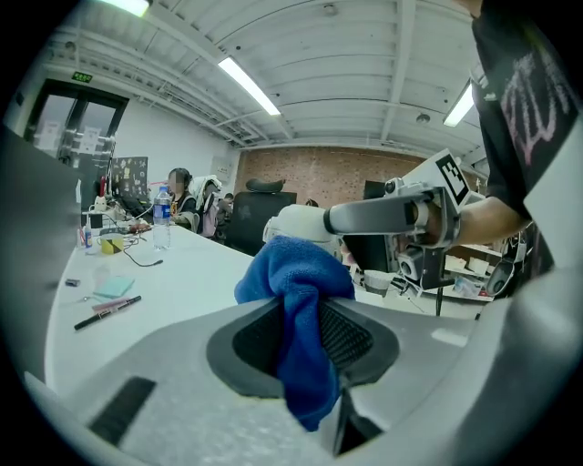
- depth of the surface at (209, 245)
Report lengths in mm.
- 558 millimeters
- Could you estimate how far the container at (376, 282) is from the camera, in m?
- 1.656 meters
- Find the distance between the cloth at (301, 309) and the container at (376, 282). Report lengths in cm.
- 202.4 centimeters
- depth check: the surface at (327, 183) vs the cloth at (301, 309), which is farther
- the surface at (327, 183)
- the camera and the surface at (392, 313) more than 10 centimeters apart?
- no
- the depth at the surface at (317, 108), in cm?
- 195.8 centimeters
